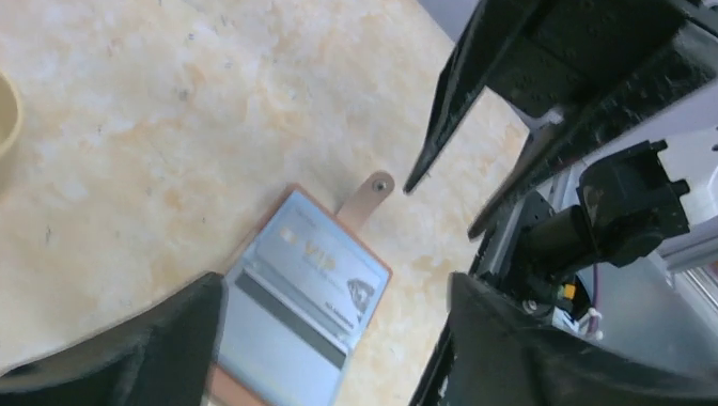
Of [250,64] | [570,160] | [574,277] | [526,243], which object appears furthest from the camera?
[574,277]

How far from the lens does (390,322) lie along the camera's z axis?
0.341 meters

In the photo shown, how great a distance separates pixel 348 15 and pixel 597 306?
1.422ft

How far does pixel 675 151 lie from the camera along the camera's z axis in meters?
0.398

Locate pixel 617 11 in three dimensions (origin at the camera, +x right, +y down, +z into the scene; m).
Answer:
(0.097, -0.072, 0.181)

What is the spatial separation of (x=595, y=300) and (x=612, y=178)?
177 mm

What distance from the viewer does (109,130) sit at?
0.275m

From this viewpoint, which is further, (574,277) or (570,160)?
(574,277)

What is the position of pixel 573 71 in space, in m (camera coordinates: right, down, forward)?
(0.096, -0.059, 0.216)

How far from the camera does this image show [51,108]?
259 mm

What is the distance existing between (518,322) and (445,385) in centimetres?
26.7

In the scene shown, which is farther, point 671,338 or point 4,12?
point 671,338

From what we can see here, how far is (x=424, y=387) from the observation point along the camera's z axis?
332mm

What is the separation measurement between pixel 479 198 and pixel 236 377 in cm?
34.5

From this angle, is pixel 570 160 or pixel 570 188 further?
pixel 570 188

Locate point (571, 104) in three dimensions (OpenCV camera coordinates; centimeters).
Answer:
(10.2, -4.7, 23.0)

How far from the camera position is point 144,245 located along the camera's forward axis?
25.4cm

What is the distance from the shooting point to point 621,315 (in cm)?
57.2

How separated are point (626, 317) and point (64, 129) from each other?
621 millimetres

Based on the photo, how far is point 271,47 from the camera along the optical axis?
16.27 inches

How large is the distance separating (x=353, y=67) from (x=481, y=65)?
0.289 metres

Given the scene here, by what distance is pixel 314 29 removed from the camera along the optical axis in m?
0.469

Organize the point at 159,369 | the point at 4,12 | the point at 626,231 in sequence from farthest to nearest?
the point at 626,231
the point at 4,12
the point at 159,369
